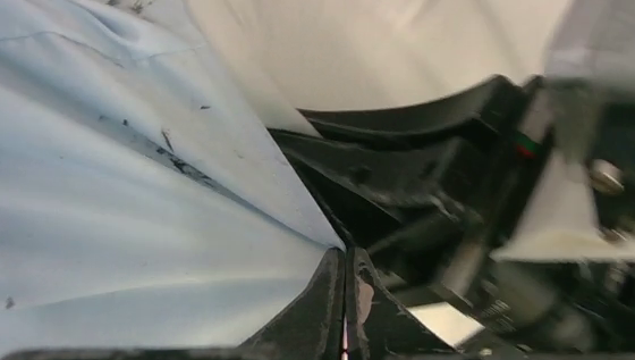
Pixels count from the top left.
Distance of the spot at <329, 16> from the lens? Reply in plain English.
In this image, the depth of the spot at <329, 16> is roughly 0.288 m.
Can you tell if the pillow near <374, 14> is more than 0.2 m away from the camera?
Yes
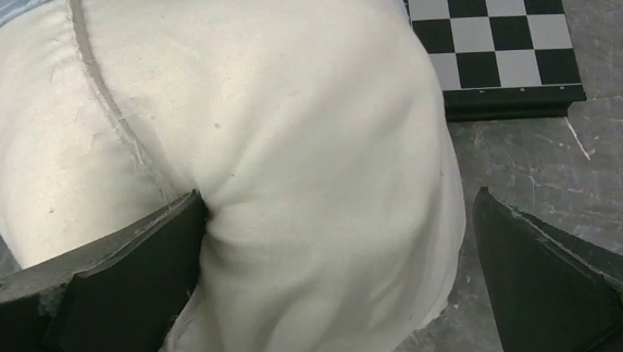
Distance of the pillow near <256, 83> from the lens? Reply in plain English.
In this image, the depth of the pillow near <256, 83> is roughly 0.145 m.
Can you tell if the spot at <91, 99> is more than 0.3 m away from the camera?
No
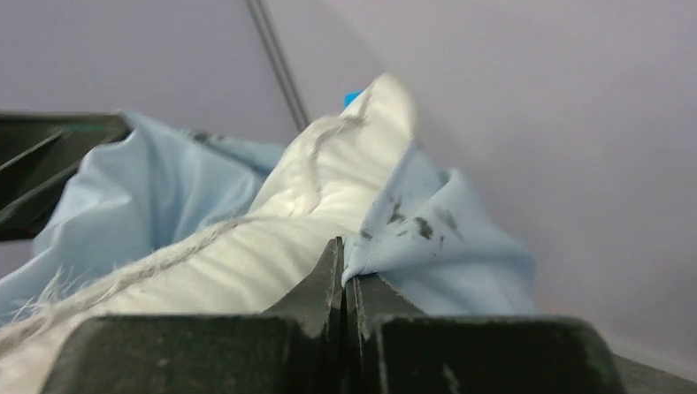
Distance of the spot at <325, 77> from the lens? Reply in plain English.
In this image, the depth of the spot at <325, 77> is roughly 0.855 m.
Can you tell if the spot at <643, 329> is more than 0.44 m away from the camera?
Yes
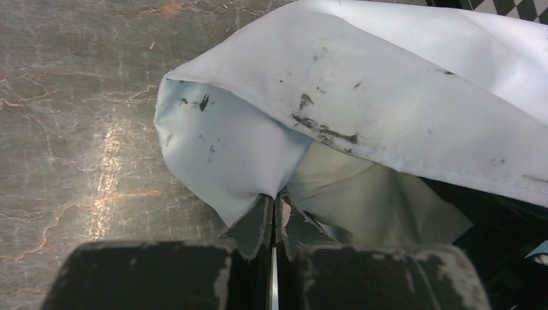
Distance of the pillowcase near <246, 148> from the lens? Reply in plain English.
In this image, the depth of the pillowcase near <246, 148> is roughly 0.138 m.
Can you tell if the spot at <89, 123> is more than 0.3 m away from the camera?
No
